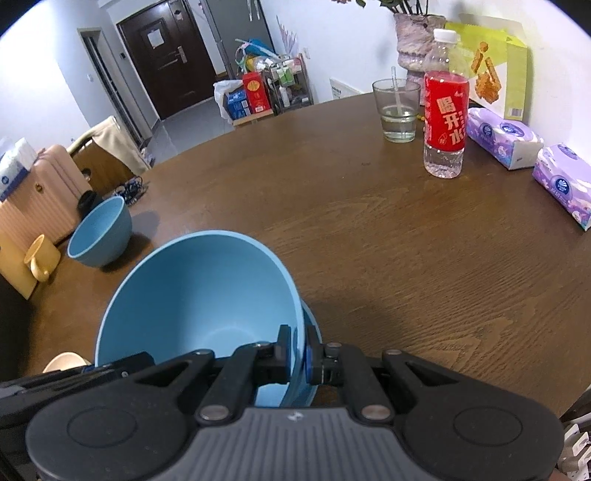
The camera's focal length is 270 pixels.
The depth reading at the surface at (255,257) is 16.3 cm.
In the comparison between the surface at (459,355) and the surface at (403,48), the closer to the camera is the surface at (459,355).
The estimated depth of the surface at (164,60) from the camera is 320.8 cm.
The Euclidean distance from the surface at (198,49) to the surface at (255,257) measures 501.0 cm.
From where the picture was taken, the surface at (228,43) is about 213.4 cm away.
